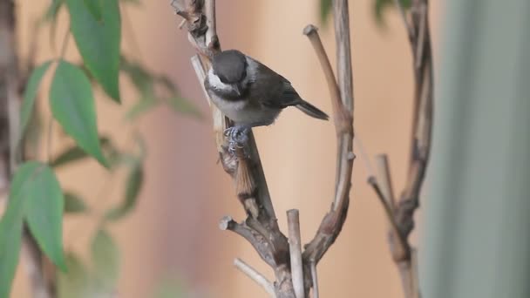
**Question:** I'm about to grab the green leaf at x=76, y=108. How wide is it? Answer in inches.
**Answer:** 1.0 in

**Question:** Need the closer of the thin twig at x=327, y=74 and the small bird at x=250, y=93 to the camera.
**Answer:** the thin twig

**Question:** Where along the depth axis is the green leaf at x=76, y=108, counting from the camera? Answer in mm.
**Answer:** 579 mm

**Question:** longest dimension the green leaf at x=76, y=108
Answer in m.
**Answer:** 0.070 m

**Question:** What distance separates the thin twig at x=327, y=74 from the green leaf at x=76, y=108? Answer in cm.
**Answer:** 15.4 cm

